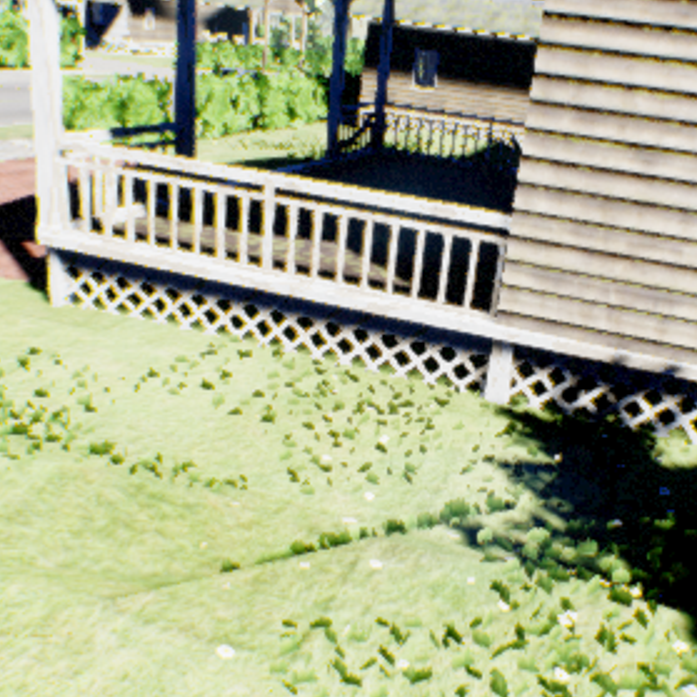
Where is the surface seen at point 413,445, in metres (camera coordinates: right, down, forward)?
(0.58, 0.81, 6.70)

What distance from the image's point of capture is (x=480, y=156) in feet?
78.5

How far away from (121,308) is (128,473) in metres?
4.20

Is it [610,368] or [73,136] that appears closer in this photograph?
[610,368]

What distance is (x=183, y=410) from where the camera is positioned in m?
7.03

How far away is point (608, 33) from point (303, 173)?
860 centimetres

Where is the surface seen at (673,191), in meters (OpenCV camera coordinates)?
(2.73, -1.32, 6.37)

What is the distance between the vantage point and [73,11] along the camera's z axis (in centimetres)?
6331

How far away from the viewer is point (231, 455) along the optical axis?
251 inches

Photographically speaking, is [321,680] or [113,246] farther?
[113,246]

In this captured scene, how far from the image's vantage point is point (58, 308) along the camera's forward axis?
918cm

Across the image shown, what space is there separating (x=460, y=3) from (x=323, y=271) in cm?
2650

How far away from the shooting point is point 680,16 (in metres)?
5.95

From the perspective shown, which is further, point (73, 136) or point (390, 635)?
point (73, 136)

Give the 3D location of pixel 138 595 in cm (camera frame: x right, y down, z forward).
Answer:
(-97, 117, 398)

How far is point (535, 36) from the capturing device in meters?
28.3

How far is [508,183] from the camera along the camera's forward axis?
15543 millimetres

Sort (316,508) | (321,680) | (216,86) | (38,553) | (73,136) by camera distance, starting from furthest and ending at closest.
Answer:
1. (216,86)
2. (73,136)
3. (316,508)
4. (38,553)
5. (321,680)

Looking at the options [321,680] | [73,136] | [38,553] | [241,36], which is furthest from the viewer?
[241,36]

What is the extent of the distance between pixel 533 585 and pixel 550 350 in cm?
369

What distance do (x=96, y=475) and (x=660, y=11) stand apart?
533 centimetres

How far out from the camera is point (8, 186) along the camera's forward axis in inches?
663

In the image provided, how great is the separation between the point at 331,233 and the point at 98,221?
8.99 ft
